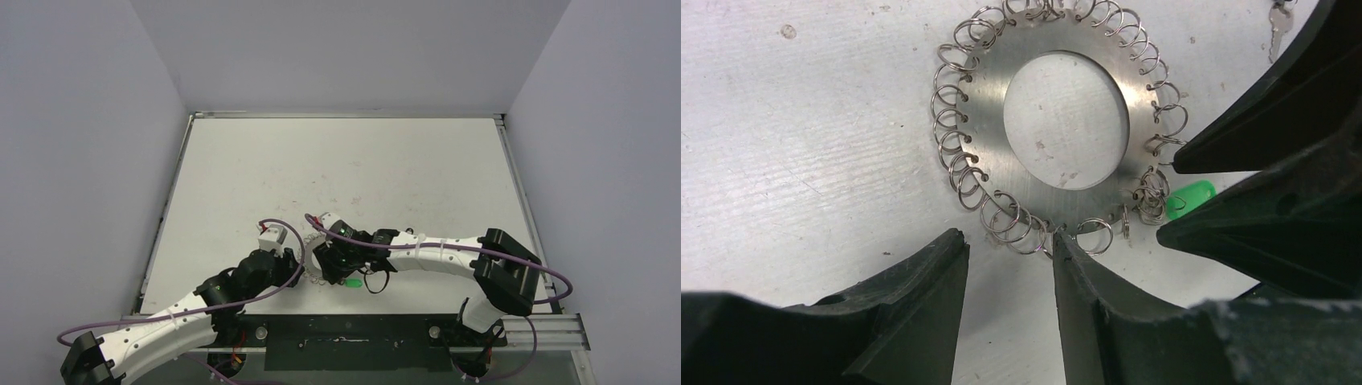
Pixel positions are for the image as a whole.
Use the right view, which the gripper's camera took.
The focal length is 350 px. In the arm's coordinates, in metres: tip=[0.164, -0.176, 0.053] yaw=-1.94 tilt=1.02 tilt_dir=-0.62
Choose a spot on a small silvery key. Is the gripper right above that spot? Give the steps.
Small silvery key: at (1276, 19)
Where the gripper would land: (980, 234)
Gap right in the image: about 0.254 m
Gap up in the image: about 0.181 m
Image right, in the arm's axes = (cos(yaw), sin(yaw)) = (cos(-1.94), sin(-1.94)) = (-0.361, -0.933)
Image up, in the arm's axes = (-sin(yaw), cos(yaw)) = (0.933, -0.361)
Move = gap right * image right + gap up * image up = 0.254 * (-0.361, -0.933) + 0.181 * (0.933, -0.361) = (0.077, -0.302) m
Target = tip + move = (0.164, -0.176) + (0.077, -0.302) = (0.241, -0.478) m
Distance to move = sqrt(0.077^2 + (-0.302)^2) = 0.312 m
Lined up (within 0.02 m)? 0.312 >= 0.02, so no
